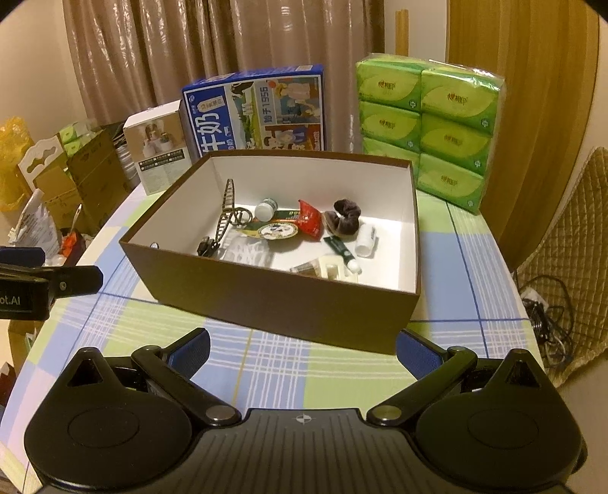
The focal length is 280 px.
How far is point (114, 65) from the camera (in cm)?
109.4
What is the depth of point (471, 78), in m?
0.304
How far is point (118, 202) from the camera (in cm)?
119.3
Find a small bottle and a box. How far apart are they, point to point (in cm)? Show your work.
Small bottle: pixel (265, 211), depth ≈ 45.7 cm
Box: pixel (364, 314), depth ≈ 25.6 cm
Offset across the image ≈ 17.7 cm
Depth offset = 45.7 − 25.6 = 20.1 cm
Straight-line distance = √(offset across the image² + depth offset²) = √(17.7² + 20.1²) = 26.8 cm
